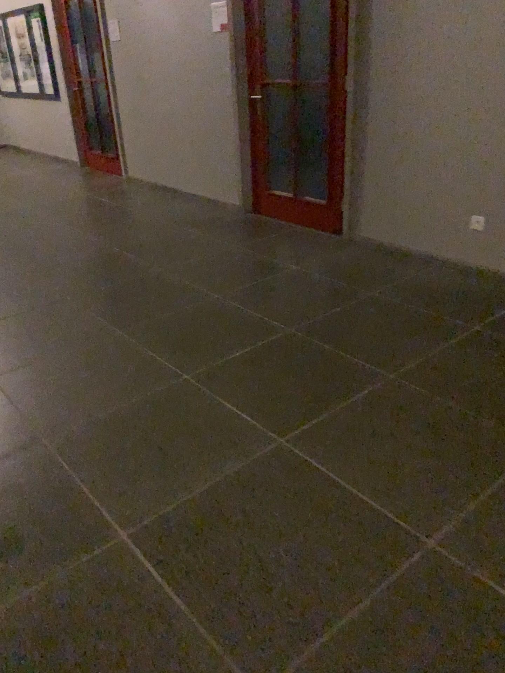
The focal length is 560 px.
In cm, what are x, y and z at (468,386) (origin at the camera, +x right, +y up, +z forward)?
(94, -25, 243)

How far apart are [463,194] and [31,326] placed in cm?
274

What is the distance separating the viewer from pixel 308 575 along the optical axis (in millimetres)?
1617

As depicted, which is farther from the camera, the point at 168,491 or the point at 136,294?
the point at 136,294

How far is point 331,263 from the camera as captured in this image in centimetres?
393

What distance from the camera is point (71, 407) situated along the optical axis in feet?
8.11

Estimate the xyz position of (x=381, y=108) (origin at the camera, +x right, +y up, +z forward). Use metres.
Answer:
(0.87, 1.48, 3.73)

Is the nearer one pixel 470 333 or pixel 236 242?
pixel 470 333

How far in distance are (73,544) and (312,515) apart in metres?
0.77

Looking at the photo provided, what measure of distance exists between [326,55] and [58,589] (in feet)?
12.4

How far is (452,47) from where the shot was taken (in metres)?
3.24

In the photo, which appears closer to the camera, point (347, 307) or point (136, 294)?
point (347, 307)

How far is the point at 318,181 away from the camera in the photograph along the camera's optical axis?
454cm

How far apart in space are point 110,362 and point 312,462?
1.25 m

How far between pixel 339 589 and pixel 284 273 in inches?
97.6

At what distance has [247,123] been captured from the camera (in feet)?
16.3

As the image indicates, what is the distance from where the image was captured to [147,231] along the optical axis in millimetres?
4793

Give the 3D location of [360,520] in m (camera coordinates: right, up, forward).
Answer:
(0.35, -0.62, 1.80)

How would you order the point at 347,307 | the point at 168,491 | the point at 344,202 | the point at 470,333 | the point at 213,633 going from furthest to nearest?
the point at 344,202 > the point at 347,307 > the point at 470,333 > the point at 168,491 > the point at 213,633

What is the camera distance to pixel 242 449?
2148mm

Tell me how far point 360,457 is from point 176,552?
2.48 feet

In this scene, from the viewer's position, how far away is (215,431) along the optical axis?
7.43 ft

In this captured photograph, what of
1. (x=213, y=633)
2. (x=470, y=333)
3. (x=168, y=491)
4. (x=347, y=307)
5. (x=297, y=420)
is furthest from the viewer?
(x=347, y=307)
